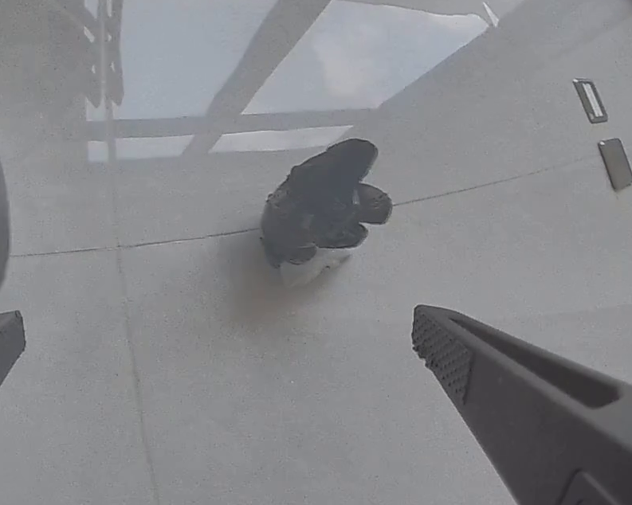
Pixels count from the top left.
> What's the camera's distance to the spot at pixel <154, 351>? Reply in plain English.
Somewhere near 0.403 m.
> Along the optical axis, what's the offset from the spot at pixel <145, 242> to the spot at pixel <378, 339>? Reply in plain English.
The spot at pixel <378, 339> is 0.121 m farther back.
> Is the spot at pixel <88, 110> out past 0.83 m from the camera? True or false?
false
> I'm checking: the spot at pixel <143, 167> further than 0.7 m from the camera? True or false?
false
